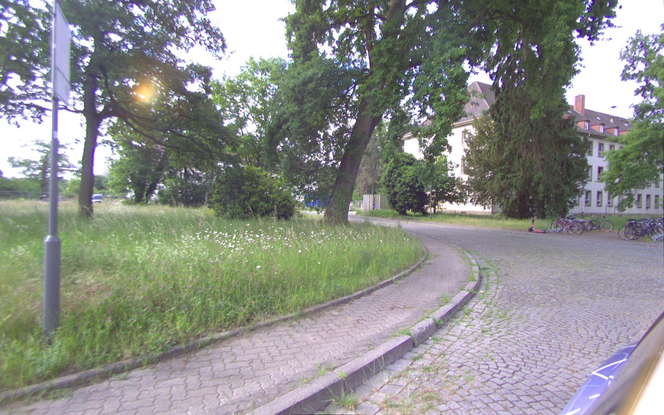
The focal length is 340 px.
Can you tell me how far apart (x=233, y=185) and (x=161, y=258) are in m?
17.7

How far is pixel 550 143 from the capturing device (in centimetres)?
2650

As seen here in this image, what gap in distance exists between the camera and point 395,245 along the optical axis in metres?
9.08

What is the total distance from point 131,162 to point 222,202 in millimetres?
22747

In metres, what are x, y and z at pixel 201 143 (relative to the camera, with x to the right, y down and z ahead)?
(-8.31, -3.83, 22.62)

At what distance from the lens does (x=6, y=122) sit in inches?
675

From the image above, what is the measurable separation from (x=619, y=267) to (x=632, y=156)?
112 ft

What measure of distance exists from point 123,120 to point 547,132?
29.1 metres

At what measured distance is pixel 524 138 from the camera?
2653cm

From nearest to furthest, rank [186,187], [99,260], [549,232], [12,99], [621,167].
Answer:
[99,260] → [12,99] → [549,232] → [621,167] → [186,187]

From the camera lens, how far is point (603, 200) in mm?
50538

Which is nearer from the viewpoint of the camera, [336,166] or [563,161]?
[336,166]

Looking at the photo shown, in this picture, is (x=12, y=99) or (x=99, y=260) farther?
(x=12, y=99)

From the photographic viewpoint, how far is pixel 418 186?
111 ft

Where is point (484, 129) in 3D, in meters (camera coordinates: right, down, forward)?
(14.77, -6.73, 32.26)

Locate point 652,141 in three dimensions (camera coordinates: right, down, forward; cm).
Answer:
(3071, -561, 3242)

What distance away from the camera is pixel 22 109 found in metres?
17.0

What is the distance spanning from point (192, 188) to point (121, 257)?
121 ft

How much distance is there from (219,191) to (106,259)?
64.0ft

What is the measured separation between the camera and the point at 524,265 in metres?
9.22

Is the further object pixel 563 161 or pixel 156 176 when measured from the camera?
pixel 156 176

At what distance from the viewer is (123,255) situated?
462cm

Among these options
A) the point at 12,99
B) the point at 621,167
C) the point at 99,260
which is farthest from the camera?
the point at 621,167
